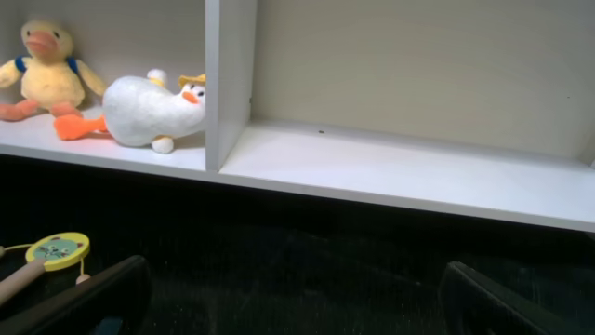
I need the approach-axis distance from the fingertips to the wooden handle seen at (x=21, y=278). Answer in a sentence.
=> In the gripper's forward direction, the gap from the tips to the wooden handle seen at (x=21, y=278) measures 7.8 cm.
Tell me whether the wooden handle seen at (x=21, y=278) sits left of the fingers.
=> Yes
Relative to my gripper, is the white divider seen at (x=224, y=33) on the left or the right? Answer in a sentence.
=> The white divider seen at (x=224, y=33) lies to the gripper's left.
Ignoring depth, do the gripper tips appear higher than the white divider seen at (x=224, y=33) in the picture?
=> No.
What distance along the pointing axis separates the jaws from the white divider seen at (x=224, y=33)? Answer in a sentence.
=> The along-axis distance from the fingertips to the white divider seen at (x=224, y=33) works out to 23.2 cm.
